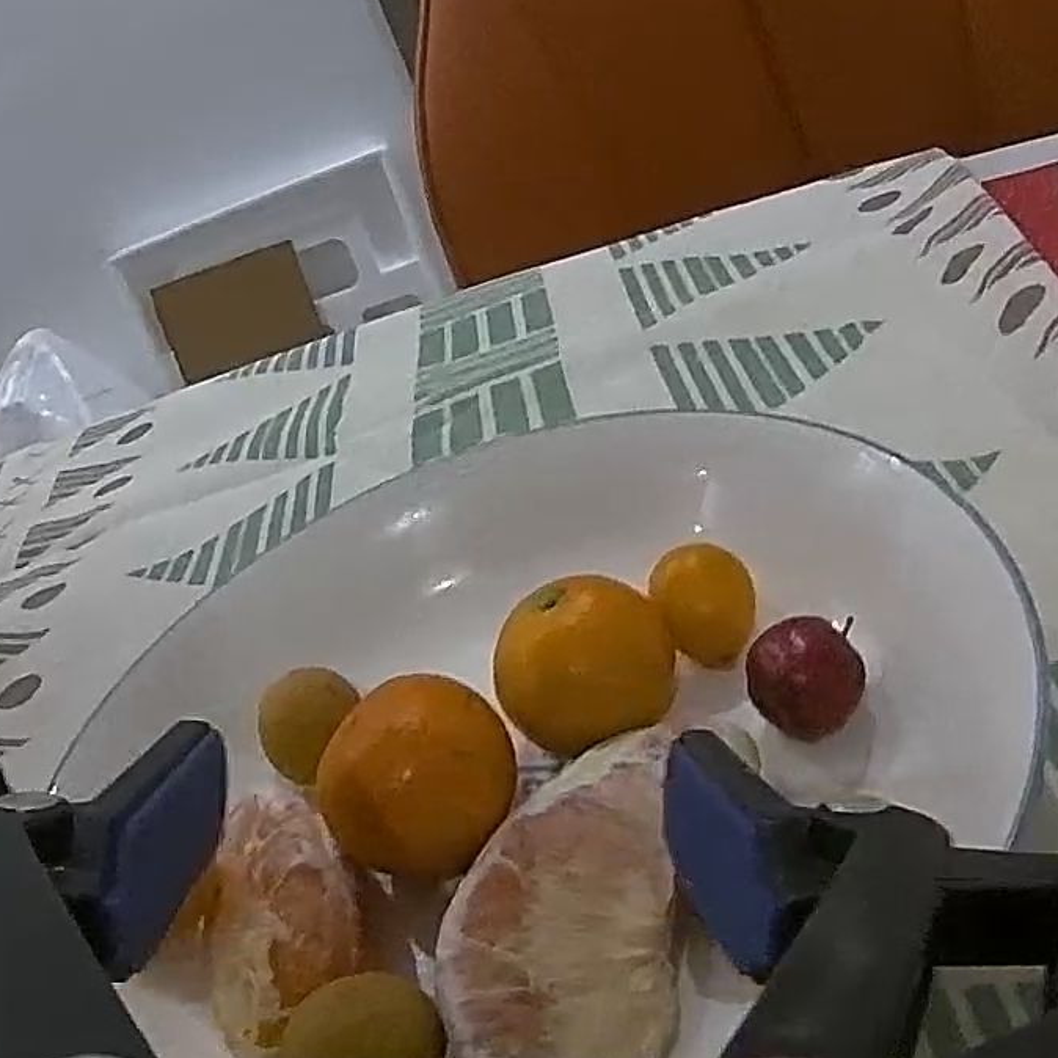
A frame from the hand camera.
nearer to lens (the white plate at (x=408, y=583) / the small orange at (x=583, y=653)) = the small orange
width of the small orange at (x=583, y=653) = 3.6 centimetres
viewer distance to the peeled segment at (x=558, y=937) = 18.6 centimetres
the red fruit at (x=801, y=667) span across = 2.3 centimetres
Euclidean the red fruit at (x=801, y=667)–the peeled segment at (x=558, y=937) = 6.8 centimetres
